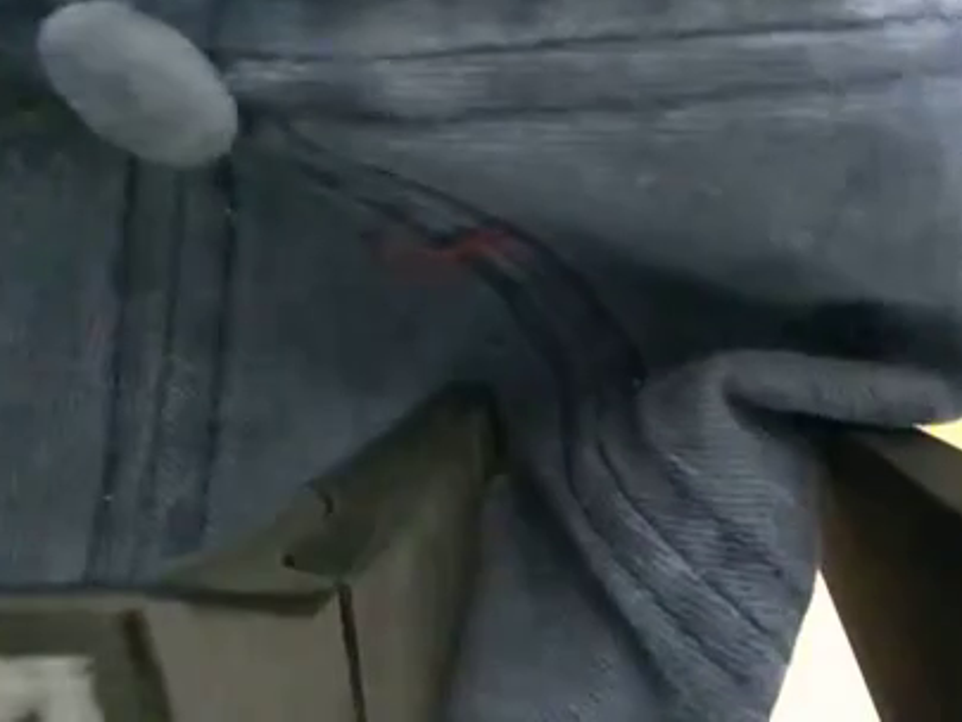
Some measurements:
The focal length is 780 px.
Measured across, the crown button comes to 0.015 meters.
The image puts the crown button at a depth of 0.087 meters.
